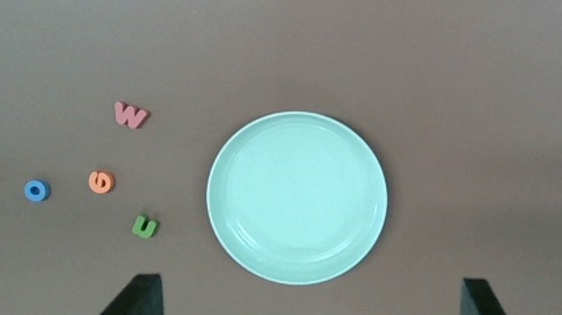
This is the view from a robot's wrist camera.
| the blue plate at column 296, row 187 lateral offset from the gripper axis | Left: 5cm |
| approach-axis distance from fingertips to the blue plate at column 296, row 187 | 41cm |
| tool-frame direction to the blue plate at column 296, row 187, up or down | Down |
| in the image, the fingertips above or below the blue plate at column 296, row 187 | Below |
